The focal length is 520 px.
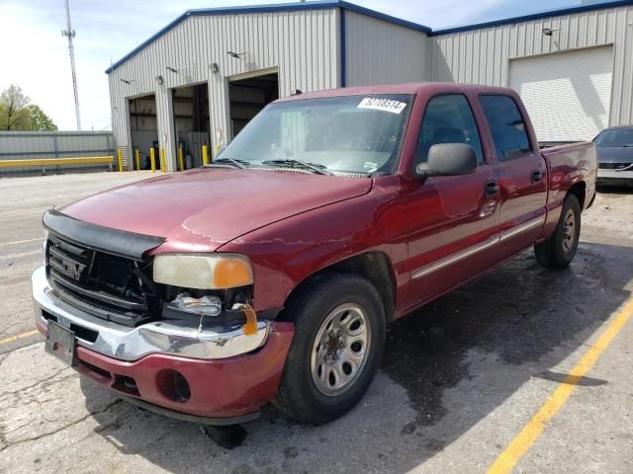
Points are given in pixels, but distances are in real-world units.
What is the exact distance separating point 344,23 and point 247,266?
14910 mm

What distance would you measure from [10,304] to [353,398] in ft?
12.1

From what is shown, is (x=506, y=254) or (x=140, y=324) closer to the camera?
(x=140, y=324)

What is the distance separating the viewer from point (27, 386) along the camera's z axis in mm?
3340

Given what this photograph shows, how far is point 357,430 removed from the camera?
278 centimetres

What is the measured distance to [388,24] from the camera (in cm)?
1714

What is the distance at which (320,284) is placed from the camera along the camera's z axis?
2.62m

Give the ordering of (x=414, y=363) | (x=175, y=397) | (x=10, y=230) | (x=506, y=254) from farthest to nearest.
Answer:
1. (x=10, y=230)
2. (x=506, y=254)
3. (x=414, y=363)
4. (x=175, y=397)

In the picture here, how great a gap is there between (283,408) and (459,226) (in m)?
1.76

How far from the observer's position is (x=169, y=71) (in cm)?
2325

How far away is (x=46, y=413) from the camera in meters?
3.01

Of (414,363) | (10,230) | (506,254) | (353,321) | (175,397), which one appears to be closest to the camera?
(175,397)

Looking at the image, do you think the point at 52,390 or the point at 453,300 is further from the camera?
the point at 453,300

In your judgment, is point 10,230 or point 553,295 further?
point 10,230

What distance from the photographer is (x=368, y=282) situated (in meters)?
2.89

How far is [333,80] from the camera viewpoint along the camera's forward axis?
52.4 feet

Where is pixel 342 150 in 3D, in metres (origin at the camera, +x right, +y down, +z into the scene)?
(0.17, -0.56, 3.42)

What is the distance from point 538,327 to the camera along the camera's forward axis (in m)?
4.16

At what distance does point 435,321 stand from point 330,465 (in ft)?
6.83

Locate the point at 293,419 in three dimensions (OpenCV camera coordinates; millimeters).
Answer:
(-125, 980, 2816)

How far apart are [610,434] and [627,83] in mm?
15792

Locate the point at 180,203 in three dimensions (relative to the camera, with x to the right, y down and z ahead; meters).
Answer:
(-0.72, -0.17, 2.76)

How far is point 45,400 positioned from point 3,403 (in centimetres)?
25
